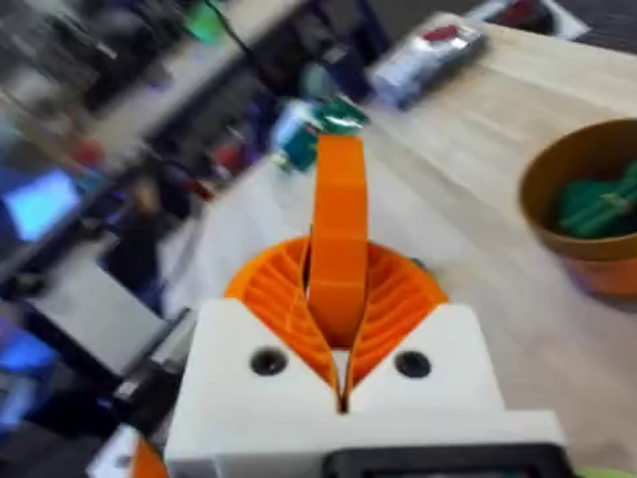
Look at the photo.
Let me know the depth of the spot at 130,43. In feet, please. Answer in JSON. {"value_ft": 8.1}
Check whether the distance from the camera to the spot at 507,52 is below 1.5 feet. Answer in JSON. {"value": false}
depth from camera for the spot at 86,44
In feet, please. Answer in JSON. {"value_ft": 7.9}
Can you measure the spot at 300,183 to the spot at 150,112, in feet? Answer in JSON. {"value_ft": 5.1}
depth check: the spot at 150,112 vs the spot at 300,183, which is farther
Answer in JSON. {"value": "spot at 150,112"}
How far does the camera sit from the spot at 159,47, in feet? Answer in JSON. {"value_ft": 8.2}
